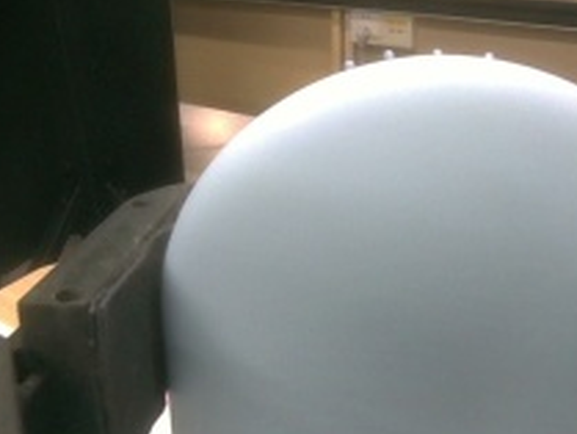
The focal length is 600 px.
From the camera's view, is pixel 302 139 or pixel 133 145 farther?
pixel 133 145

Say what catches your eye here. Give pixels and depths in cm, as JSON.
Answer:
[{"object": "pale blue dome", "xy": [434, 291], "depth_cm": 7.0}]

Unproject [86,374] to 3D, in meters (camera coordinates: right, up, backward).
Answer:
(-0.022, -0.018, -0.072)

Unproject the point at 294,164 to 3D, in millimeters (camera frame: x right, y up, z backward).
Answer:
(1, 6, -73)

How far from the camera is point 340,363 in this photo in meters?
0.07

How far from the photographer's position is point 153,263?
3.29 inches

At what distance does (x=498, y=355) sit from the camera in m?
0.07

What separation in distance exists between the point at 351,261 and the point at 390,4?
1.00 meters

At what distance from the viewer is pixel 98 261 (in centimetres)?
8.0

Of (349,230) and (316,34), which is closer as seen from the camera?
(349,230)

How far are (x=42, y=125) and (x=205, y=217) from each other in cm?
139.7

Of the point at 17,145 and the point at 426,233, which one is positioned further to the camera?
the point at 17,145

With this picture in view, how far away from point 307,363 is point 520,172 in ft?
0.11

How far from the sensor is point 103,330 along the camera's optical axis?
72 millimetres

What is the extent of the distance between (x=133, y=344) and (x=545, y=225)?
5.2cm

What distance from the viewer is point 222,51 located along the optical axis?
5.747 feet

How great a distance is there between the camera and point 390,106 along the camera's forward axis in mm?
72

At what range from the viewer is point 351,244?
0.232ft
